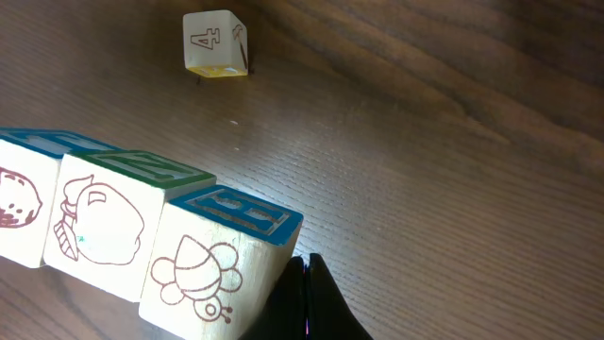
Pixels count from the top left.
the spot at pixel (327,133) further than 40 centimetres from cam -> no
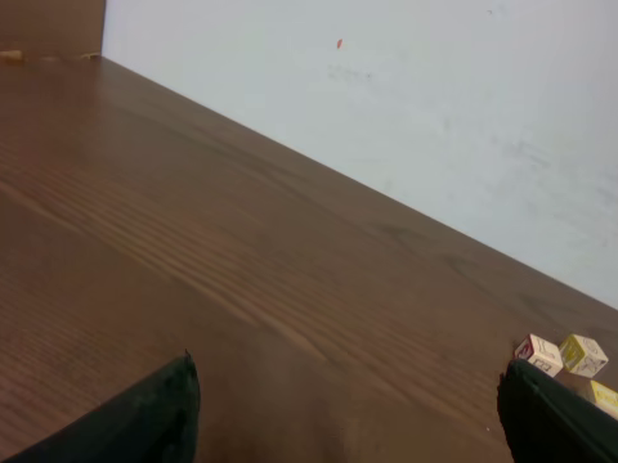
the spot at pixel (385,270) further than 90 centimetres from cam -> no
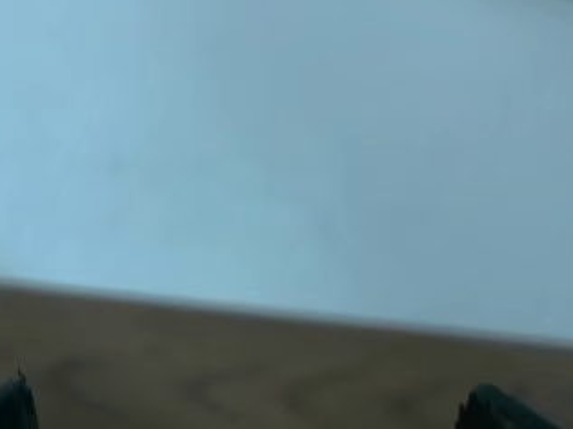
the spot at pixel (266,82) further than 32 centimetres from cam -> yes
